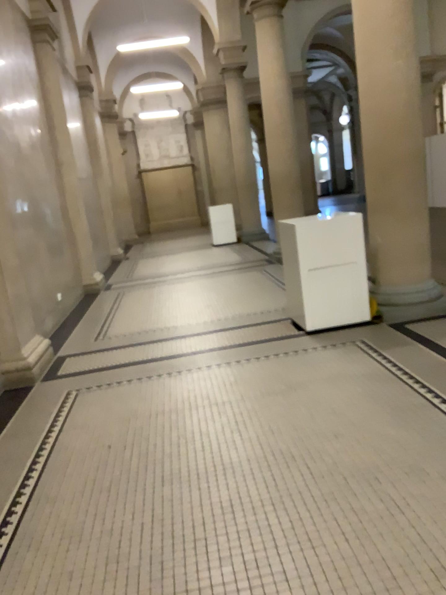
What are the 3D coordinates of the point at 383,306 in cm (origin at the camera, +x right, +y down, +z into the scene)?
(148, 10, 467)

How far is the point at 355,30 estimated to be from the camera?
4285 mm

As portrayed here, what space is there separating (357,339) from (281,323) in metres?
0.88

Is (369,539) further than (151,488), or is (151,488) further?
(151,488)

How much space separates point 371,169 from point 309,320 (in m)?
1.44

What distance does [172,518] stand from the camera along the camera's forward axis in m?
2.19

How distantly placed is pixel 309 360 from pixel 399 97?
2.35m

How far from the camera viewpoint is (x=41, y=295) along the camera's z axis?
498 centimetres

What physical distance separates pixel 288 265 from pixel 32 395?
242cm

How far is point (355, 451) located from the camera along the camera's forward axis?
8.20 ft

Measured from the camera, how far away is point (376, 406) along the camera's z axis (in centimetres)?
293

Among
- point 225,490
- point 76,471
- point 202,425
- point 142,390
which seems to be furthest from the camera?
point 142,390

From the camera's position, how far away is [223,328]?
16.2 feet

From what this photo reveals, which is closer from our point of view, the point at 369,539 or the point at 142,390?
the point at 369,539

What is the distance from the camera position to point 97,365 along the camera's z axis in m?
4.41

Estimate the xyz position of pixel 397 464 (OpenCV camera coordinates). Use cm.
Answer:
(81, 79, 233)

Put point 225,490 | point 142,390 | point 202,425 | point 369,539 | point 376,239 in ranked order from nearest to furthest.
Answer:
point 369,539, point 225,490, point 202,425, point 142,390, point 376,239

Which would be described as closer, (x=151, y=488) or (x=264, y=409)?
(x=151, y=488)

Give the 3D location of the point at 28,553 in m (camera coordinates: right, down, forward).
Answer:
(-0.83, 1.09, 2.12)

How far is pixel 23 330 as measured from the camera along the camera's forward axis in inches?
174

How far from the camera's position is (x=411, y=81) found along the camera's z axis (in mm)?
4246

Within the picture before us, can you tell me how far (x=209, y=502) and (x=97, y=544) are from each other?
1.65 feet

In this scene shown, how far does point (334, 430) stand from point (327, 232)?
2.08 metres
